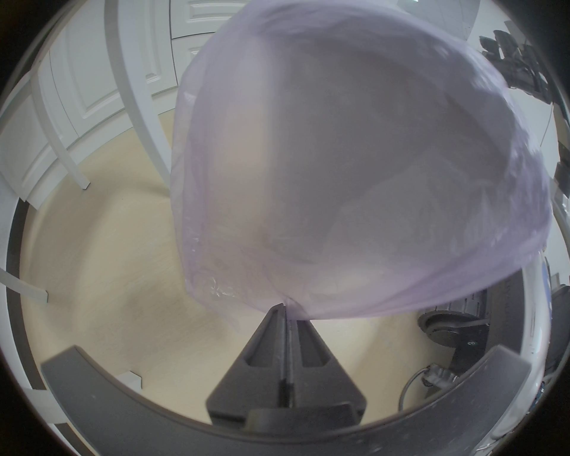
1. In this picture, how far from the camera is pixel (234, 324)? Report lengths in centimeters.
The camera is 18.1 cm from pixel (234, 324).
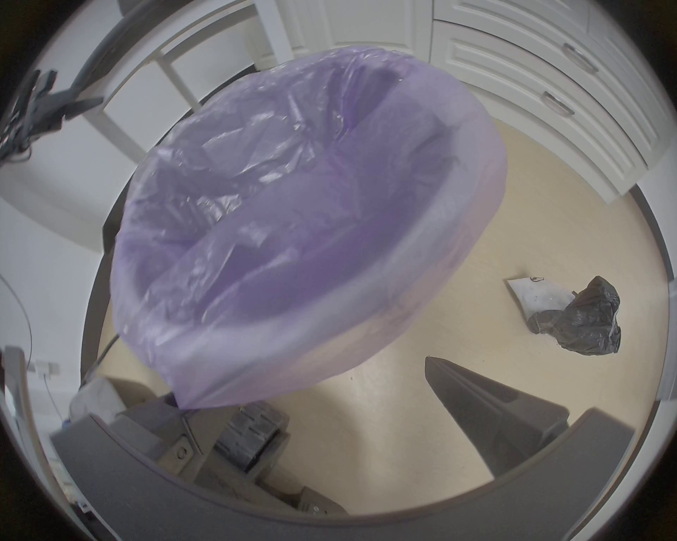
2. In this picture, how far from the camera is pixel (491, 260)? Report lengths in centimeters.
The camera is 26.1 cm from pixel (491, 260).
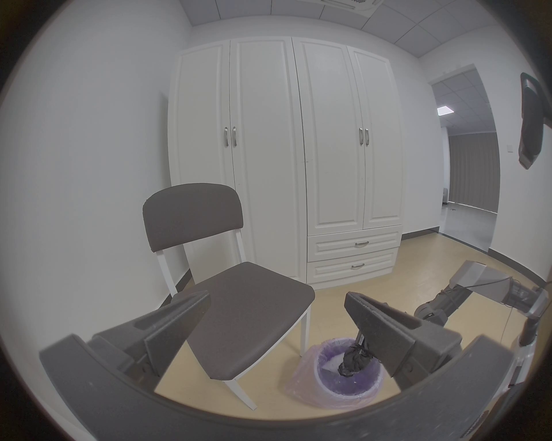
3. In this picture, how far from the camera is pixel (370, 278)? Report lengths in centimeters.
The camera is 104.8 cm from pixel (370, 278).
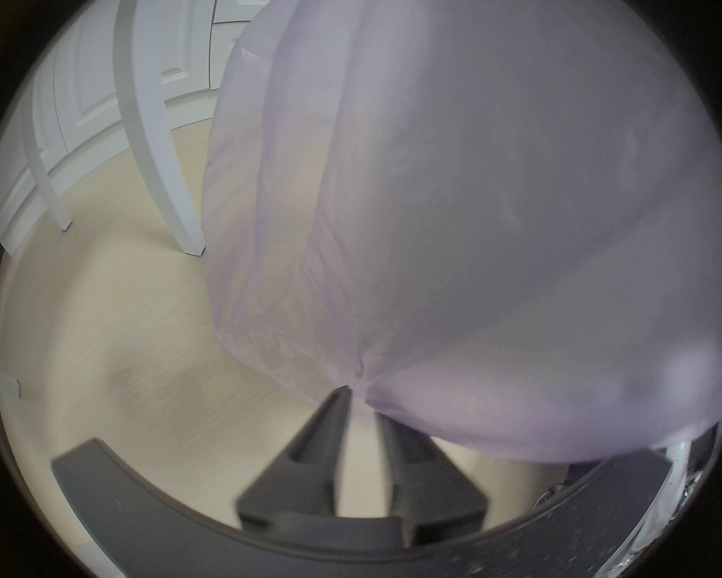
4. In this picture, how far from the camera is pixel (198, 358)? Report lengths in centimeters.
The camera is 14.0 cm from pixel (198, 358).
